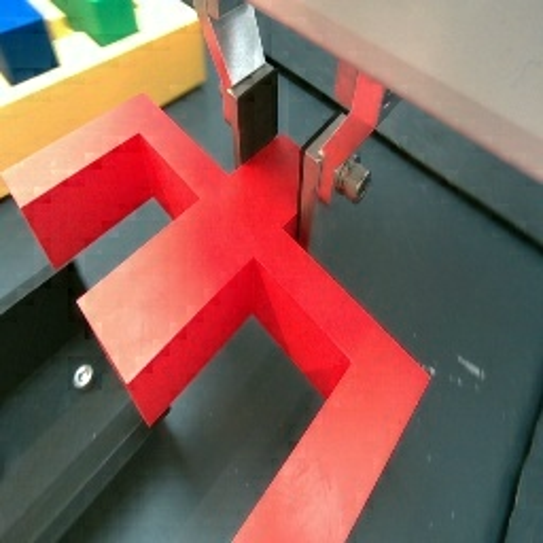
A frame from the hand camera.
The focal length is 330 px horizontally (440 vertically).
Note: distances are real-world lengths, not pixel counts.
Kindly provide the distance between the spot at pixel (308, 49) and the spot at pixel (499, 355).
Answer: 28.5 cm
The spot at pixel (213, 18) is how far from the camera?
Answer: 12.2 cm
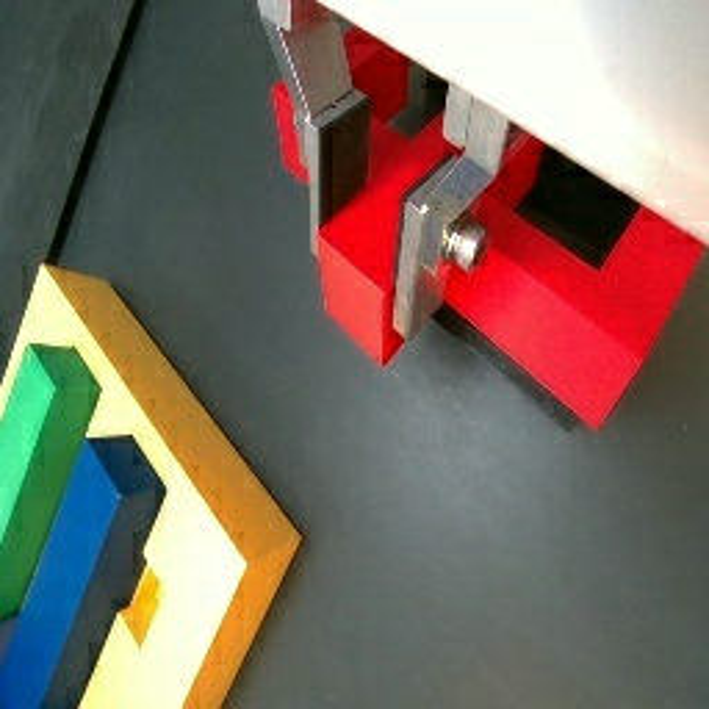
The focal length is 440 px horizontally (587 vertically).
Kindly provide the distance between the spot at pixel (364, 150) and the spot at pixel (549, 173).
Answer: 9.4 cm
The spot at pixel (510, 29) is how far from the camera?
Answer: 6.5 cm
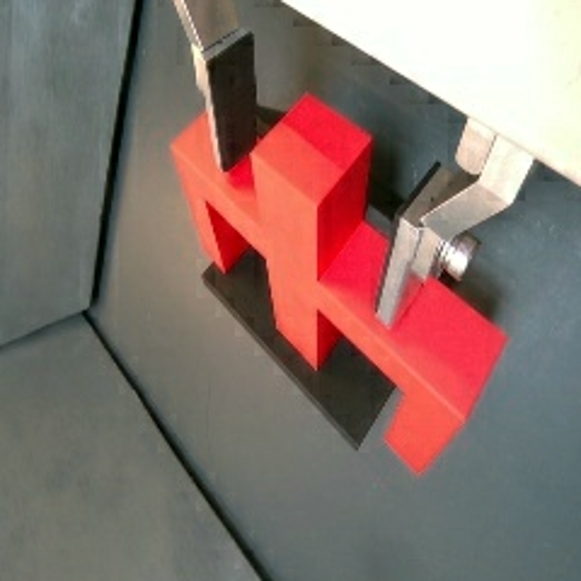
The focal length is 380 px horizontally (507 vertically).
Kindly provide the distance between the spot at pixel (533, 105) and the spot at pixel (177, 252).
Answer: 26.5 cm
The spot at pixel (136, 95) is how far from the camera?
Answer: 30.2 cm
